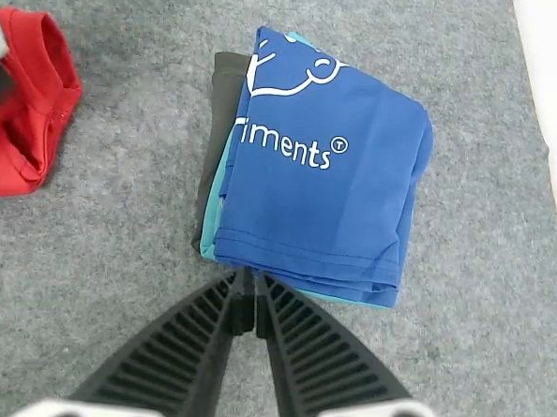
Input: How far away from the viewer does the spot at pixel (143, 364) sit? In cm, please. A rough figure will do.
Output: Roughly 9 centimetres from the viewpoint.
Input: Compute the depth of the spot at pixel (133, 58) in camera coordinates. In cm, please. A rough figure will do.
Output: 32 centimetres or so.
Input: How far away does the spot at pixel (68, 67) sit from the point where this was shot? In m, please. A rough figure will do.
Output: I'd estimate 0.28 metres.
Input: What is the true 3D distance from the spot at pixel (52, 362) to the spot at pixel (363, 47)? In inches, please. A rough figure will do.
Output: About 14 inches apart.
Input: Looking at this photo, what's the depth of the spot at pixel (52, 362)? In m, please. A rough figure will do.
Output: It's roughly 0.26 metres from the lens.
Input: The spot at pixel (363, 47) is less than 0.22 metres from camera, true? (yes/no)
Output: no
